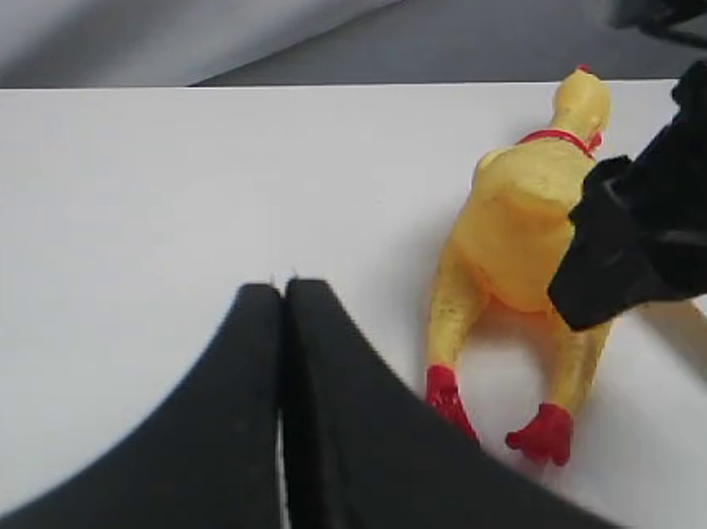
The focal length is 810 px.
Question: How far away is the yellow rubber chicken seen at (x=515, y=218) from the hand's fingertips? In cm, please.
Answer: approximately 26.7 cm

